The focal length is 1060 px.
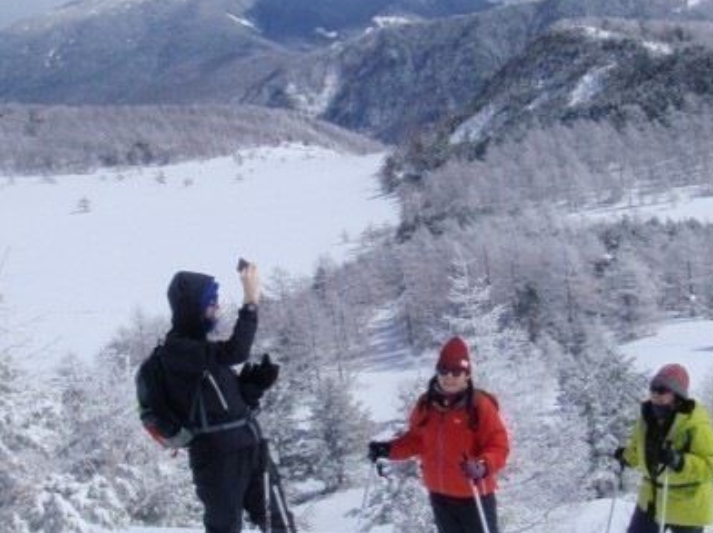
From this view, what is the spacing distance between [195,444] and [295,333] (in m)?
57.2

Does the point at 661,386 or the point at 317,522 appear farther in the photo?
the point at 317,522

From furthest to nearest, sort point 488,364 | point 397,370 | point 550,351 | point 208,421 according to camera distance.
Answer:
point 397,370, point 550,351, point 488,364, point 208,421

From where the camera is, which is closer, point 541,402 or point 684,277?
point 541,402

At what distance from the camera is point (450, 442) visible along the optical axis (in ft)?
22.4

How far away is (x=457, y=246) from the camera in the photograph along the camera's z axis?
73140 mm

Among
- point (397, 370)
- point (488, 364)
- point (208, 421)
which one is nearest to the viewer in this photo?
point (208, 421)

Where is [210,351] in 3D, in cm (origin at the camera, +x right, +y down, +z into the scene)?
(-81, 47, 584)

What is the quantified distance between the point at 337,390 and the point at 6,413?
3521 centimetres

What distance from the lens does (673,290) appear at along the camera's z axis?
71.1 m

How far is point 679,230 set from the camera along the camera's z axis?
78.8 meters

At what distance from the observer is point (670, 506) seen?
6820 millimetres

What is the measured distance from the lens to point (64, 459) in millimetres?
10801

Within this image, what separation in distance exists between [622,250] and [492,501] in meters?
67.9

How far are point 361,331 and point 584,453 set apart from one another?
3913 centimetres

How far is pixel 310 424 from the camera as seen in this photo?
44.2 meters

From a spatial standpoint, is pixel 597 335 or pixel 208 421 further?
pixel 597 335

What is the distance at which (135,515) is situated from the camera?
18.2m

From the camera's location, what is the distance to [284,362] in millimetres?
46589

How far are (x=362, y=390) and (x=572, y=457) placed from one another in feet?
86.3

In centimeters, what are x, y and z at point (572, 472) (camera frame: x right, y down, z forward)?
(642, 612, 3122)

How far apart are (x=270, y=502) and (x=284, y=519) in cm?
16

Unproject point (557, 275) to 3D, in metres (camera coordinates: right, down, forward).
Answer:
(13.49, 0.63, 70.72)
